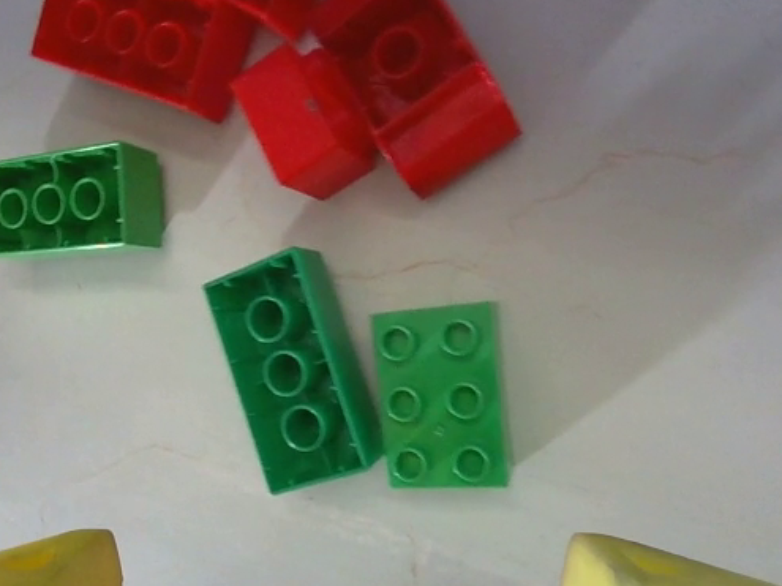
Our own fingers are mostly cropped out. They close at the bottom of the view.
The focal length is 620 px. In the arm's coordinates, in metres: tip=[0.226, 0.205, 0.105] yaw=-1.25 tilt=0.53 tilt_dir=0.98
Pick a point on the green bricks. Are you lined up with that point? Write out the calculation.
Green bricks: pixel (289, 367)
Going straight down, the gripper lands at: (435, 456)
Gap right in the image ≈ -0.042 m
Gap up in the image ≈ 0.021 m
Image right, in the arm's axes = (cos(yaw), sin(yaw)) = (cos(-1.25), sin(-1.25)) = (0.315, -0.949)
Image up, in the arm's axes = (-sin(yaw), cos(yaw)) = (0.949, 0.315)
Move = gap right × image right + gap up × image up = -0.042 × (0.315, -0.949) + 0.021 × (0.949, 0.315) = (0.007, 0.046) m
Goal = tip + move = (0.226, 0.205) + (0.007, 0.046) = (0.233, 0.251) m
Distance to move = √(0.007² + 0.046²) = 0.047 m
Lined up (within 0.02 m)? 0.047 ≥ 0.02, so no
